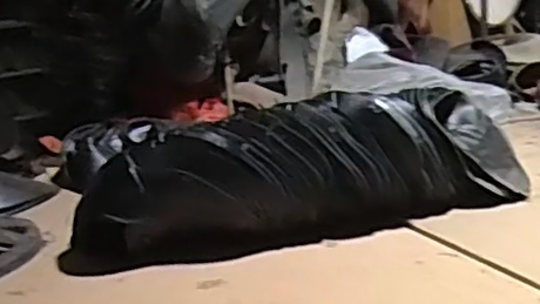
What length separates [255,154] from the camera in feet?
3.67

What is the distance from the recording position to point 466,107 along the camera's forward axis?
4.468 feet

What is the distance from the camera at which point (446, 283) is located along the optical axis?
0.96 meters

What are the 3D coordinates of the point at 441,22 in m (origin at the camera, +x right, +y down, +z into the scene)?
(0.513, -0.385, 2.178)

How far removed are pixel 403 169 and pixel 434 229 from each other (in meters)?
0.11

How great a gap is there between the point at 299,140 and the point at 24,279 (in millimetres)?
462

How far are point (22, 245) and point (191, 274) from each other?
1.010 feet

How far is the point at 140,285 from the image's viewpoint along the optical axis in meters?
1.04

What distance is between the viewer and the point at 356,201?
1.14 m

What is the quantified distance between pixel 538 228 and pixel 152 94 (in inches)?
58.11

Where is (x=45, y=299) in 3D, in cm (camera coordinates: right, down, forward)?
(-31.1, 20.5, 100.4)

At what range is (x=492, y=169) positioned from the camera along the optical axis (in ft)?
3.95

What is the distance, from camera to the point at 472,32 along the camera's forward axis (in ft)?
7.24

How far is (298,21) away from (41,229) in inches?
33.44

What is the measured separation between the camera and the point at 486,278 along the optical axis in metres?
0.97

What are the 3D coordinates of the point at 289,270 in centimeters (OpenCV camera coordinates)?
(2.8, 17.2, 105.5)

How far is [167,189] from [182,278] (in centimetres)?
13.4

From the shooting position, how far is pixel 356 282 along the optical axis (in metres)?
1.00
